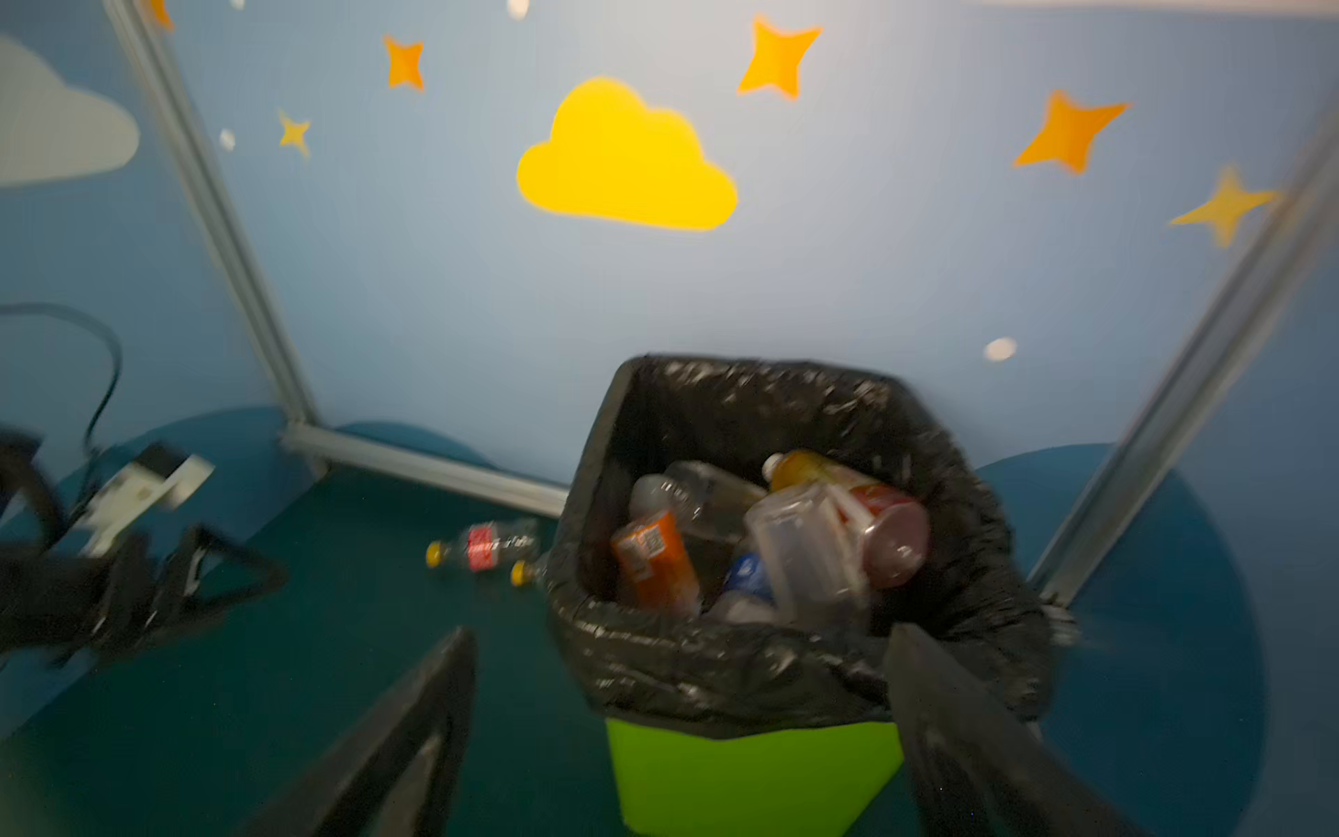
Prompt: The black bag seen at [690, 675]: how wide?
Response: 11.8 inches

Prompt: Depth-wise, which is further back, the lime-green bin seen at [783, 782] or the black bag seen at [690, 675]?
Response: the lime-green bin

